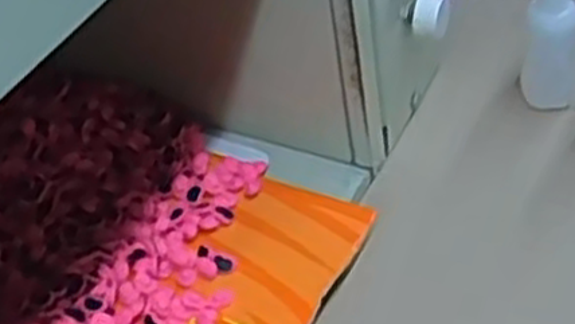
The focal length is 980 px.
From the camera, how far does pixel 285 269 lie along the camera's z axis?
1.589 feet

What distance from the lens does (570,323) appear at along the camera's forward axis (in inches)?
18.23

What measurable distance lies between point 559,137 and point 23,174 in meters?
0.303

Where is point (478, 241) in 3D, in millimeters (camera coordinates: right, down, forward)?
(99, 41, 502)

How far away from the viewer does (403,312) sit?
46.9 centimetres

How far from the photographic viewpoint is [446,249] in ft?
1.627

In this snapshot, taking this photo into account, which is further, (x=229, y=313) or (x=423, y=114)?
(x=423, y=114)

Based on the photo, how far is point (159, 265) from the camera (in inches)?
19.30

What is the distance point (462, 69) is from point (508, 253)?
151 millimetres

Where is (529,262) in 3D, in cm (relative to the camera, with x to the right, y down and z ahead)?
(12.3, 5.1, 49.1)

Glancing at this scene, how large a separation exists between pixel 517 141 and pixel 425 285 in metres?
0.136

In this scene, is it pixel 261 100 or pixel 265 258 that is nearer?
pixel 265 258

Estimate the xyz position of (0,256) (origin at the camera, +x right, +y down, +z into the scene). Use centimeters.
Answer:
(-14.2, 4.7, 50.4)

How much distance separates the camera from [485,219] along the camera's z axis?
1.681 feet

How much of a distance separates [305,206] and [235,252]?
1.78 inches

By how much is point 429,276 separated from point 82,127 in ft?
0.696

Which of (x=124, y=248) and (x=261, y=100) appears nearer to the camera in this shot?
(x=124, y=248)

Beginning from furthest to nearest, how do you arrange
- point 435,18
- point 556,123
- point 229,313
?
point 556,123 > point 435,18 > point 229,313

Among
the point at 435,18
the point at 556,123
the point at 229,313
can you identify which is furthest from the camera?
the point at 556,123

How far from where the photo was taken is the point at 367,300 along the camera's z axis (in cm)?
47.1

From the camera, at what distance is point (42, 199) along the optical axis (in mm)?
528

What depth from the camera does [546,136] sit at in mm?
570
